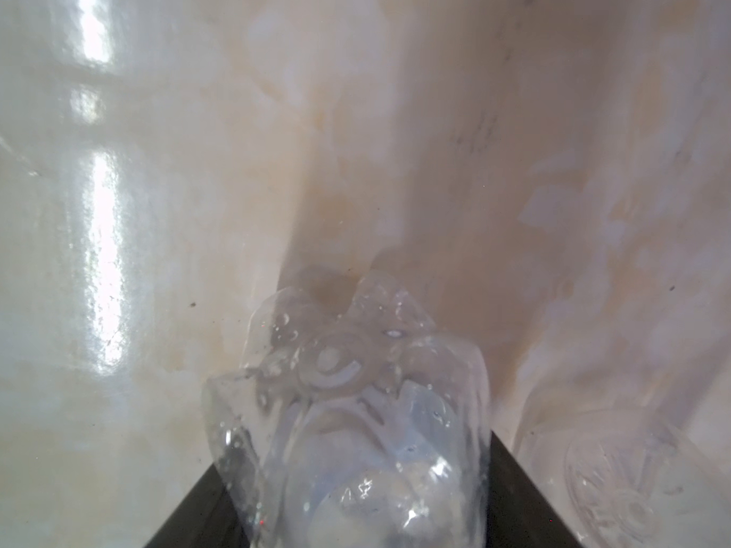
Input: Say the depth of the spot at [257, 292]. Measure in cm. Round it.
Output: Looks like 10 cm.
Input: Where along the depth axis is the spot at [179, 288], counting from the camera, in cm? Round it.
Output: Maybe 9 cm.
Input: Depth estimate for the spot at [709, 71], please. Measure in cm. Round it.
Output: Approximately 9 cm.
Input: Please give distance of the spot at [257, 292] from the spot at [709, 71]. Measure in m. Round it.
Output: Straight line: 0.13 m.
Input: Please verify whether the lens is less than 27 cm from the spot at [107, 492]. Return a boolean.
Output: True
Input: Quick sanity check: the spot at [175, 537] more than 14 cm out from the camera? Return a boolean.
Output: False
